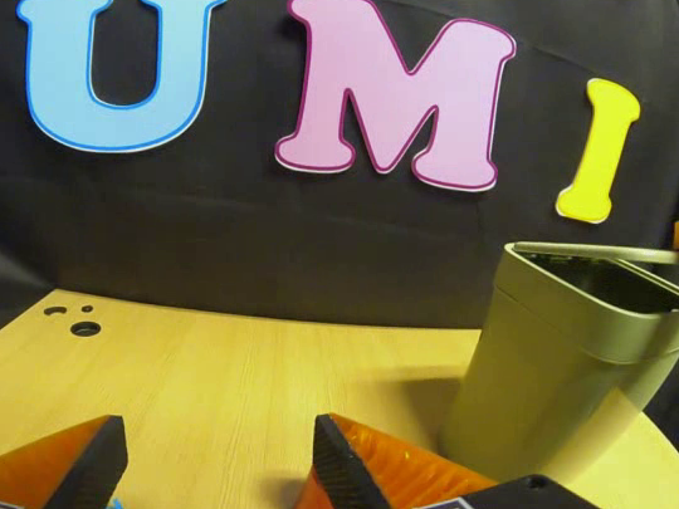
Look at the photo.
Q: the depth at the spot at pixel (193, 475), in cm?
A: 34.3 cm
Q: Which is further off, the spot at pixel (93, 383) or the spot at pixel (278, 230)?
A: The spot at pixel (278, 230)
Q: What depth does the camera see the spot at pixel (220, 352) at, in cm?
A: 58.9 cm
